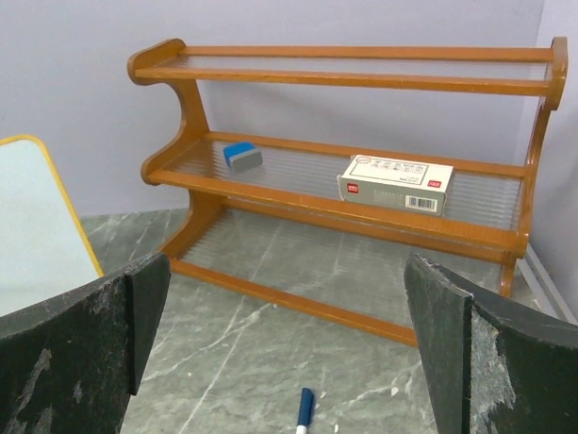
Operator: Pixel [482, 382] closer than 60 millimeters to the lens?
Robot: no
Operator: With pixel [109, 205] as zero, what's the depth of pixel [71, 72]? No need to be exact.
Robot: about -154 millimeters
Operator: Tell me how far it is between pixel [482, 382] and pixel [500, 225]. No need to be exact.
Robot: about 369 millimeters
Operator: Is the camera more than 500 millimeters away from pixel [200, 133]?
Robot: yes
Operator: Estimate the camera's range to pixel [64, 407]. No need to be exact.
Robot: about 88 millimeters
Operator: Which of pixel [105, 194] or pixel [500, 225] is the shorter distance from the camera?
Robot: pixel [500, 225]
